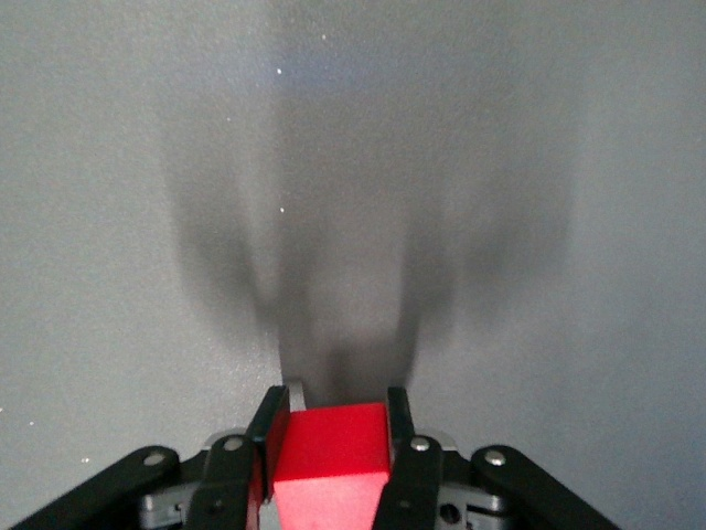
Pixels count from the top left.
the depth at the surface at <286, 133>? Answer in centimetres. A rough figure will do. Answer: About 14cm from the camera.
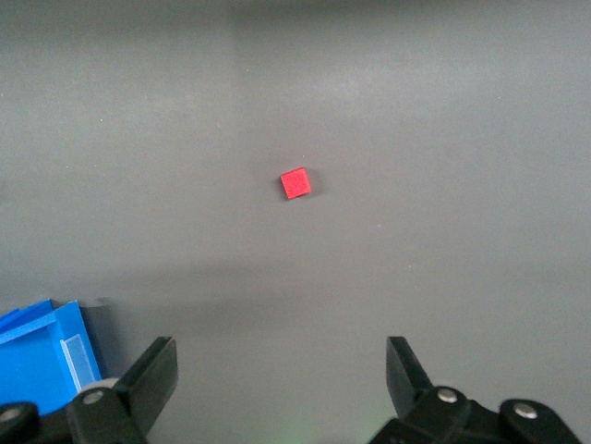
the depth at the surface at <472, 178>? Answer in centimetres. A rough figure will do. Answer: About 55cm from the camera.
